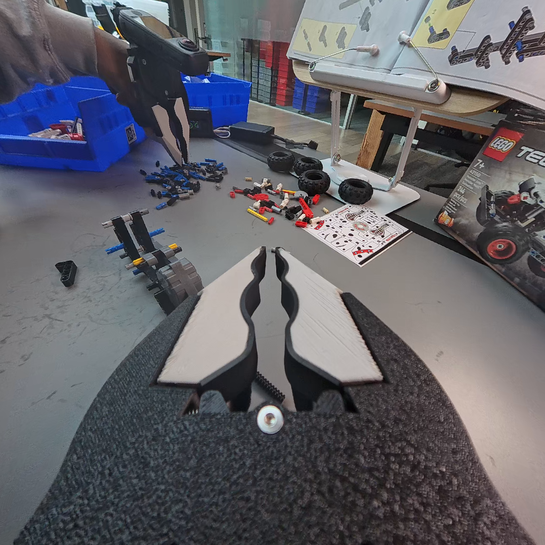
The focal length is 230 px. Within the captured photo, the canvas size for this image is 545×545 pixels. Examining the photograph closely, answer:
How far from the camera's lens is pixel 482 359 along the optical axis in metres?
0.20

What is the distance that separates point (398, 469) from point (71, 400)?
20.3 centimetres

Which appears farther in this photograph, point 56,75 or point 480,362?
point 56,75

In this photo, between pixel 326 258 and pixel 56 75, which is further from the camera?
pixel 56 75

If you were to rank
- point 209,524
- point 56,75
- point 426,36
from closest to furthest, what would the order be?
point 209,524
point 426,36
point 56,75

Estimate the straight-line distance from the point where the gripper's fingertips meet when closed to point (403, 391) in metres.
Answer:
0.11

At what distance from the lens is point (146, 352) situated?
0.233 ft

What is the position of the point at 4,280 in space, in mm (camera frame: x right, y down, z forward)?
(-261, 8, 223)

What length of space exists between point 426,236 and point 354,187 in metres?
0.13

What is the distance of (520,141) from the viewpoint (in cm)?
25.4

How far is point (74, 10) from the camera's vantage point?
162.33 inches

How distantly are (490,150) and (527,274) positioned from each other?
0.513ft

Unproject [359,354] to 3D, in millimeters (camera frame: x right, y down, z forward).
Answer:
(27, 25, 71)

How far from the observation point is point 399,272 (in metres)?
0.28

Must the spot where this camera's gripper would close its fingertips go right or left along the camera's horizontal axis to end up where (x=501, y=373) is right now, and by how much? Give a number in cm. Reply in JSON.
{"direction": "right", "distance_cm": 19.5}

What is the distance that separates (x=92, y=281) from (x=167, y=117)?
0.30m

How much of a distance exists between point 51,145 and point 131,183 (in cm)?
12.1

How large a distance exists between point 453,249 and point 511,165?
0.11 metres

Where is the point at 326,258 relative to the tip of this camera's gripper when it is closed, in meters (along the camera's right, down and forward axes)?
(0.068, -0.003, 0.133)

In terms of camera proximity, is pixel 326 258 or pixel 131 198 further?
pixel 131 198

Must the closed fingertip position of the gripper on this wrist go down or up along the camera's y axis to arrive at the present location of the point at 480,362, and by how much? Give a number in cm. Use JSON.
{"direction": "down", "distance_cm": 9.3}

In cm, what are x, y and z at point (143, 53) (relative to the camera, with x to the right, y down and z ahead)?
(-17.4, -29.6, 30.9)

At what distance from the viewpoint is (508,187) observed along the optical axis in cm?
26.5

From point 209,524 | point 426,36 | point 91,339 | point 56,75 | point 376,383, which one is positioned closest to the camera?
point 209,524

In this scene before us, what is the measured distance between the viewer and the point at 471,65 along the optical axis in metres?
0.25

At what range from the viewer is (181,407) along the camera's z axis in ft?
0.19

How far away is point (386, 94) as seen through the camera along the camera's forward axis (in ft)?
1.02
